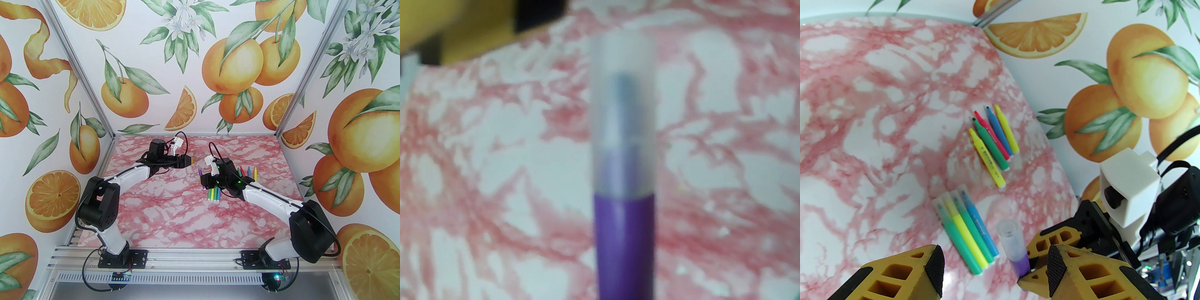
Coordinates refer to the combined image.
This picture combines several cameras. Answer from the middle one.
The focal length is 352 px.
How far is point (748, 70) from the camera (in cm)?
23.7
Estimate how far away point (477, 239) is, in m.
0.307
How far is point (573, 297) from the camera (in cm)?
24.4
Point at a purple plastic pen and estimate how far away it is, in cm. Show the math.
Location: (623, 245)
Opposite edges: (595, 236), (654, 236)
Span in pixels = 654 - 595 = 59 px
Real span ≈ 1.3 cm
Depth = focal length · real span / span in pixels = 352 · 1.3 / 59 = 7.8 cm
